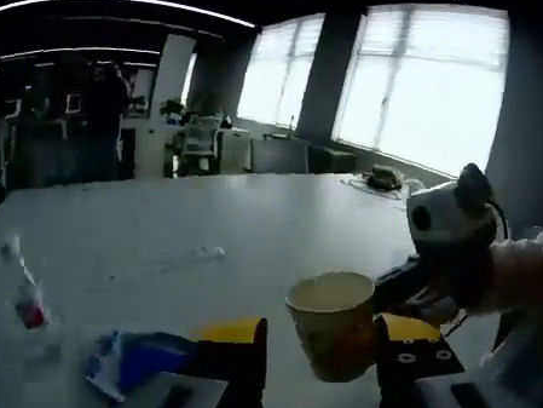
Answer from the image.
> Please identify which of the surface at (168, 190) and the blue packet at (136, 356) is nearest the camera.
blue packet at (136, 356)
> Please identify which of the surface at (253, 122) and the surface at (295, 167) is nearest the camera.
surface at (295, 167)
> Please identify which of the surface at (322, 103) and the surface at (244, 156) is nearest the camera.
surface at (322, 103)
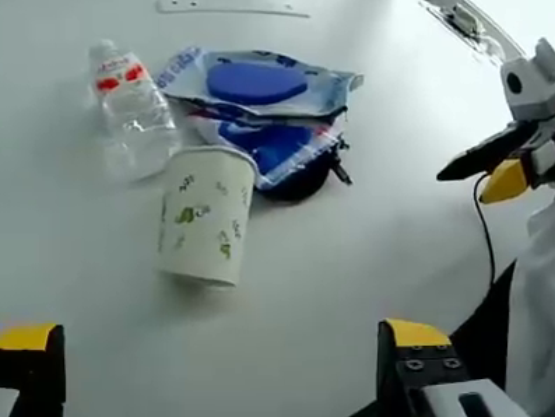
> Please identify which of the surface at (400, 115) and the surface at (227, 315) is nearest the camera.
surface at (227, 315)
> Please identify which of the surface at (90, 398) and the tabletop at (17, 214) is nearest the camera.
surface at (90, 398)
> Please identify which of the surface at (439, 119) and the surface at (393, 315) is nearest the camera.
surface at (393, 315)
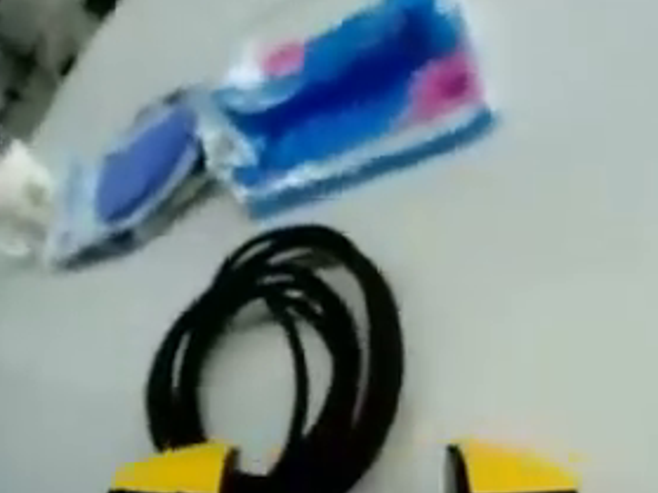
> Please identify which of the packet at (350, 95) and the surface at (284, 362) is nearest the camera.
surface at (284, 362)
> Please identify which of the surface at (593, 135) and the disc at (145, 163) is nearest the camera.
surface at (593, 135)
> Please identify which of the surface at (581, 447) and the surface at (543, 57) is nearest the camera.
surface at (581, 447)
